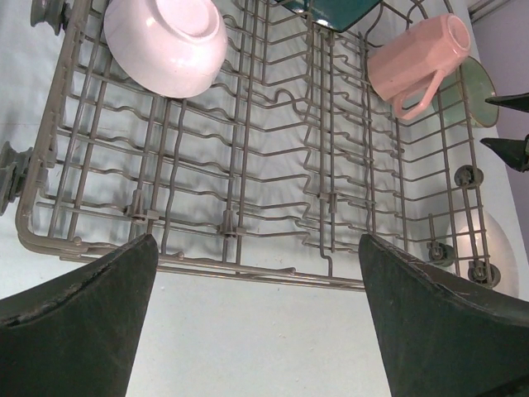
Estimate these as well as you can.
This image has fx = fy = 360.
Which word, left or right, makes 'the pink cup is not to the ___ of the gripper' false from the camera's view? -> right
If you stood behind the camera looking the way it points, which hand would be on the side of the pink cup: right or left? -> right
